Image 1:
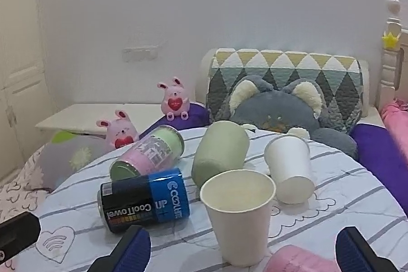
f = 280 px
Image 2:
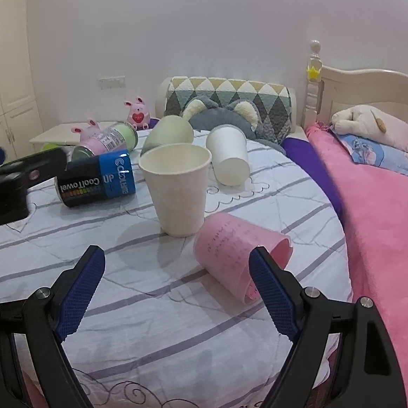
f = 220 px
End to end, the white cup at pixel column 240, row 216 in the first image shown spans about 3.9 inches.
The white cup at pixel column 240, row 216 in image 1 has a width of 2.4 inches.
